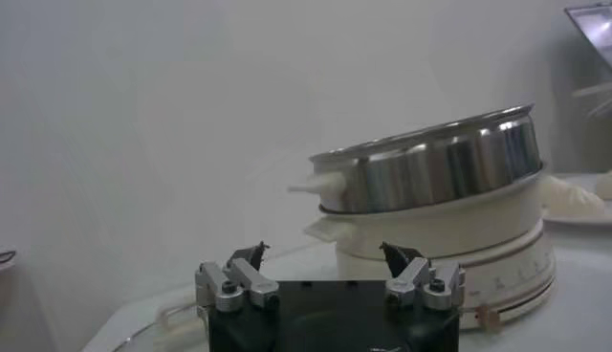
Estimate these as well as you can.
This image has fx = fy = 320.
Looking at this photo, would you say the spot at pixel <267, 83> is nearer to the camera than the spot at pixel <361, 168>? nope
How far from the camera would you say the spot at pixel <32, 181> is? 62.8 cm
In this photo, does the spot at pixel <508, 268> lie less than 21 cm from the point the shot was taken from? nope
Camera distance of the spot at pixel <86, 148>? 64.6 cm
